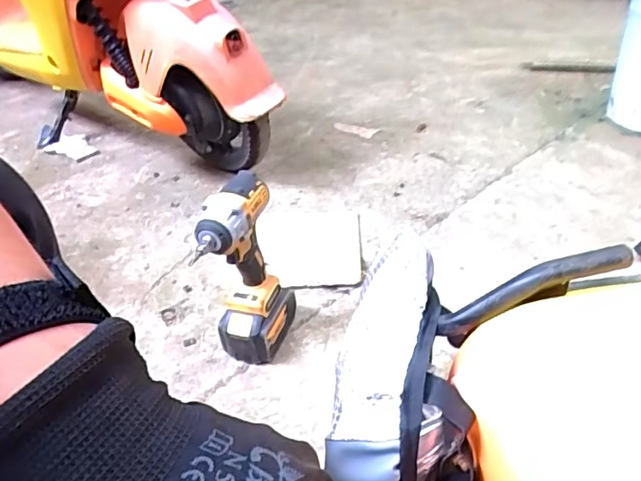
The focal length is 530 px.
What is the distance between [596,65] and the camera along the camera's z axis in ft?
5.551

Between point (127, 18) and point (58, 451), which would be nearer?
point (58, 451)

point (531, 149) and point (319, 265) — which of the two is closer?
point (319, 265)

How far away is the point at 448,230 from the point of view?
1.013 metres

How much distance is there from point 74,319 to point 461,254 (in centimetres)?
84.4

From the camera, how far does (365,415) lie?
15.91 inches

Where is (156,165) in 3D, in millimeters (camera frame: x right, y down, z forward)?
(-406, -187, 1322)

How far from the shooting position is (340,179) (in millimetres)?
1174

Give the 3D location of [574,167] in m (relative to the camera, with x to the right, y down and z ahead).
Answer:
(0.564, -0.161, 1.184)

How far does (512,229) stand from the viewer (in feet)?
3.305

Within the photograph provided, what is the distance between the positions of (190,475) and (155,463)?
0.011m

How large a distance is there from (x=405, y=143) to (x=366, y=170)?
0.535 feet

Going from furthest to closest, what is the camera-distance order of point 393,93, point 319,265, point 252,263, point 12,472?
1. point 393,93
2. point 319,265
3. point 252,263
4. point 12,472

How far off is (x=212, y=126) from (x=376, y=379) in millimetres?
863

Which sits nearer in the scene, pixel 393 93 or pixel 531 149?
pixel 531 149

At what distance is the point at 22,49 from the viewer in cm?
138.0

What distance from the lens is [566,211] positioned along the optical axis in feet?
3.400

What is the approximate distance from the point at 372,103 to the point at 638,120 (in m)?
0.698

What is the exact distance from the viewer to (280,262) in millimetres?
1078

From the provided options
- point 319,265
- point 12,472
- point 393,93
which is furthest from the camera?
point 393,93

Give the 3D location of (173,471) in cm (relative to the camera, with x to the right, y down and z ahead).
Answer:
(-4.4, 6.9, 15.9)

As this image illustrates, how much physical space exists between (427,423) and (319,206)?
2.478 ft

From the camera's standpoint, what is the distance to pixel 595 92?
1.529 metres
